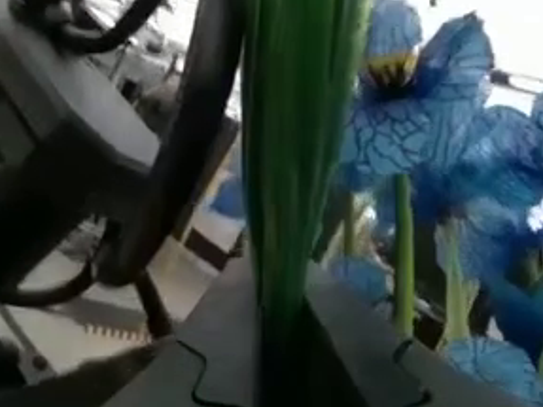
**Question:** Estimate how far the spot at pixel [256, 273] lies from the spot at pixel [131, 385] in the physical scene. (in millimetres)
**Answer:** 31 millimetres

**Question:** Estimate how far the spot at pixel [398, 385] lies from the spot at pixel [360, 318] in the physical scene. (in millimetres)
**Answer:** 16 millimetres

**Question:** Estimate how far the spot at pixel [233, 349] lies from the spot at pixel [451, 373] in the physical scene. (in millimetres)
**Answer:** 24 millimetres

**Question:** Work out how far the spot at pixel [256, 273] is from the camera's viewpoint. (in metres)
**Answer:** 0.090 metres

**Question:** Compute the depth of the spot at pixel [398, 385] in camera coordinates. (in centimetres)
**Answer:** 6.6 centimetres

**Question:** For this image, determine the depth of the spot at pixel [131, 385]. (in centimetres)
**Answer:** 6.2 centimetres

